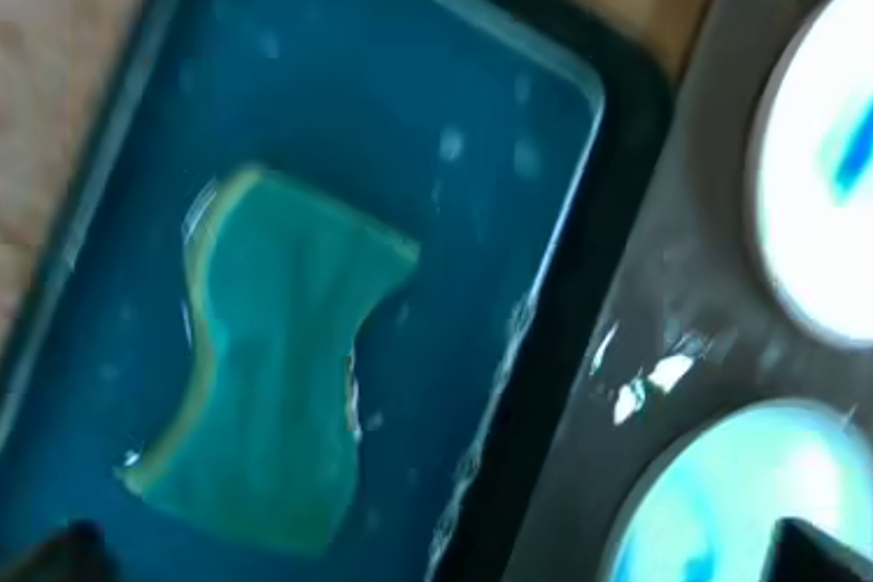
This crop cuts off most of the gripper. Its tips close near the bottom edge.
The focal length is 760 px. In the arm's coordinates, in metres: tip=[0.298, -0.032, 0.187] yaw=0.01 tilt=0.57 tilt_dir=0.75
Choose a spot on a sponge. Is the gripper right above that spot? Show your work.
Sponge: pixel (266, 389)
Where the gripper would land: (217, 357)
Gap right in the picture ≈ 0.016 m
Gap up in the picture ≈ -0.012 m
Picture right, in the arm's axes = (cos(yaw), sin(yaw)) = (cos(0.01), sin(0.01)) = (1.000, 0.010)
Picture up, in the arm's axes = (-sin(yaw), cos(yaw)) = (-0.010, 1.000)
Move = gap right × picture right + gap up × picture up = 0.016 × (1.000, 0.010) + (-0.012) × (-0.010, 1.000) = (0.016, -0.012) m
New position = tip + move = (0.298, -0.032) + (0.016, -0.012) = (0.314, -0.044) m
Length of the move = √(0.016² + (-0.012)²) = 0.02000 m
Lined up (within 0.02 m)? 0.02000 ≥ 0.02, so no
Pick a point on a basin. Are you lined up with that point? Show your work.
Basin: pixel (476, 187)
Where the gripper would land: (217, 357)
Gap right in the picture ≈ 0.104 m
Gap up in the picture ≈ 0.058 m
Picture right, in the arm's axes = (cos(yaw), sin(yaw)) = (cos(0.01), sin(0.01)) = (1.000, 0.010)
Picture up, in the arm's axes = (-sin(yaw), cos(yaw)) = (-0.010, 1.000)
Move = gap right × picture right + gap up × picture up = 0.104 × (1.000, 0.010) + 0.058 × (-0.010, 1.000) = (0.103, 0.059) m
New position = tip + move = (0.298, -0.032) + (0.103, 0.059) = (0.401, 0.027) m
Length of the move = √(0.103² + 0.059²) = 0.119 m
Lined up (within 0.02 m)? 0.119 ≥ 0.02, so no
